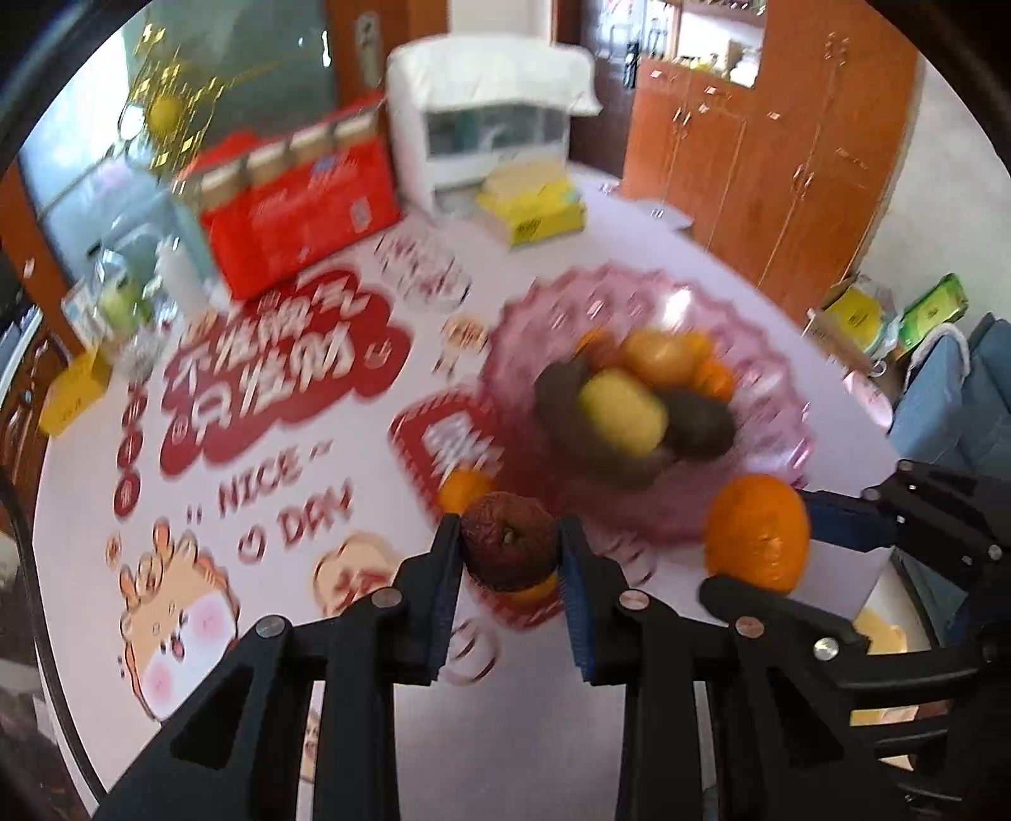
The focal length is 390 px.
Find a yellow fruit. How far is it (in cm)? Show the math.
Position in the image: (626, 414)
Opposite edges: (586, 382), (659, 441)
Apparent size = √((659 − 586)² + (441 − 382)²) = 94 px
Physical size ≈ 6.7 cm
Distance from the camera = focal length × physical size / apparent size = 390 × 6.7 / 94 = 27.8 cm
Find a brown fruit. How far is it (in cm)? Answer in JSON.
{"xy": [510, 537], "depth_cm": 10.3}
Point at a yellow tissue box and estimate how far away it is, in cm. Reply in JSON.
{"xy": [524, 203], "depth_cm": 46.0}
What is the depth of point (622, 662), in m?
0.06
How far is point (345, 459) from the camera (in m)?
0.31
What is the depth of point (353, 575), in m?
0.25
